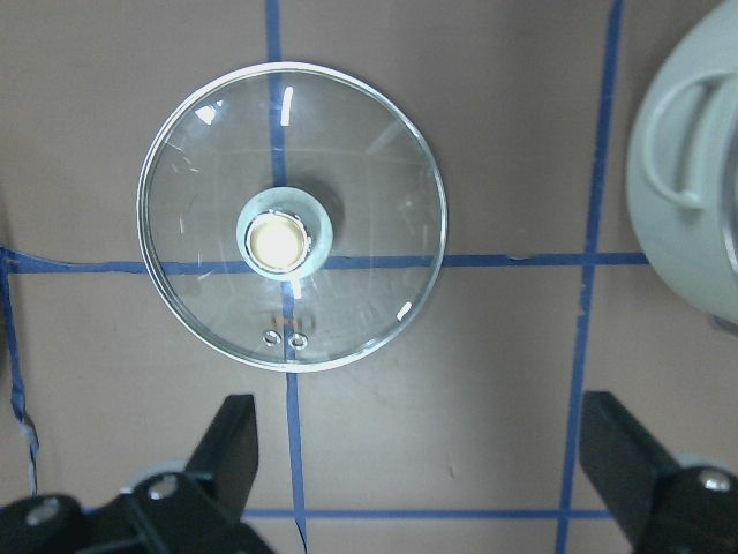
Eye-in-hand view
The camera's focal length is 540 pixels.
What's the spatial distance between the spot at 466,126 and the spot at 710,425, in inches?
12.8 inches
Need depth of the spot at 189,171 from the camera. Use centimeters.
41.0 centimeters
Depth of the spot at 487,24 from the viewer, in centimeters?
37.9 centimeters
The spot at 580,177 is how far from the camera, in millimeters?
405 millimeters
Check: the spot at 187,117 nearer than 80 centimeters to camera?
yes
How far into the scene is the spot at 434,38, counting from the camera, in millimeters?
382 millimeters
